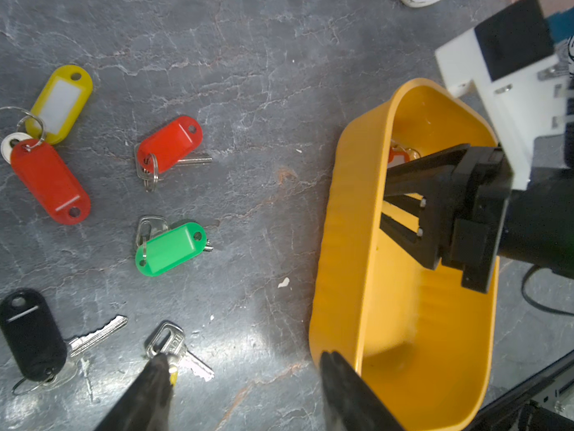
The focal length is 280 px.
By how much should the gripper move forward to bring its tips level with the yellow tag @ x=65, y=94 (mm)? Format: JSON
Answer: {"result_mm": 107}
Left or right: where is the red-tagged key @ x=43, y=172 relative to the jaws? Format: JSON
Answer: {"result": "left"}
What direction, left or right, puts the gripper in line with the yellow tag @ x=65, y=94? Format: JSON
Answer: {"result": "left"}
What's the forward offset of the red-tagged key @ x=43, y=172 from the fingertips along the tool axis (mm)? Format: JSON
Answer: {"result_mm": 81}
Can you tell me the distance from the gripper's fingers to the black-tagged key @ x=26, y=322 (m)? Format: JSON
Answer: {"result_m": 0.133}
